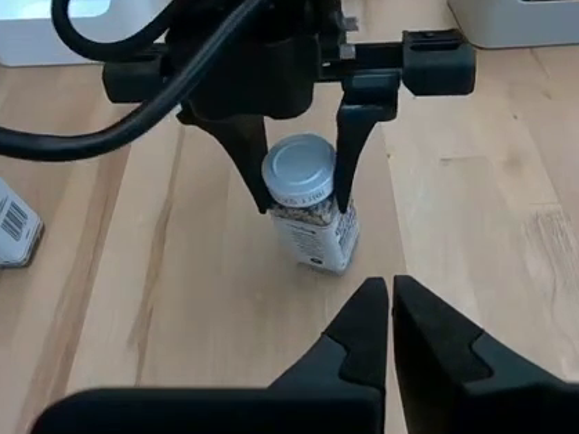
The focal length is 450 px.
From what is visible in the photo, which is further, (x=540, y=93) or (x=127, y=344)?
(x=540, y=93)

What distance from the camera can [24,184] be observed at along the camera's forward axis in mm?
411

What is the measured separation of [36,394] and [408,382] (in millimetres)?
301

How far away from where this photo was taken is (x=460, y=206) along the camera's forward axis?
359mm

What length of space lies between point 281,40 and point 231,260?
216mm

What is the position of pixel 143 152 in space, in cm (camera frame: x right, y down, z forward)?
(-13.1, -5.8, 42.3)

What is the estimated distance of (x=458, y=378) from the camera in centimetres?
5.8

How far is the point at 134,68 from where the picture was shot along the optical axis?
223 mm

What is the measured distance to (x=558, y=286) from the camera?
0.31 m

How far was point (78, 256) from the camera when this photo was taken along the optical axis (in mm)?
364

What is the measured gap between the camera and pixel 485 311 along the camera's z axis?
30.6 centimetres

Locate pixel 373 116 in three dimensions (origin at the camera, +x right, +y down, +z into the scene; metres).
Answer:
(0.041, -0.049, 0.214)

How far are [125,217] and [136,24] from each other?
21.3cm

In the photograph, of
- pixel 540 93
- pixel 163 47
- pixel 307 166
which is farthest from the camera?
pixel 540 93

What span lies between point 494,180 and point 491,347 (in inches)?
13.54

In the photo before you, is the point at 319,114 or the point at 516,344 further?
the point at 319,114

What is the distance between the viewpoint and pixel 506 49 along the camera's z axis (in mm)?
475

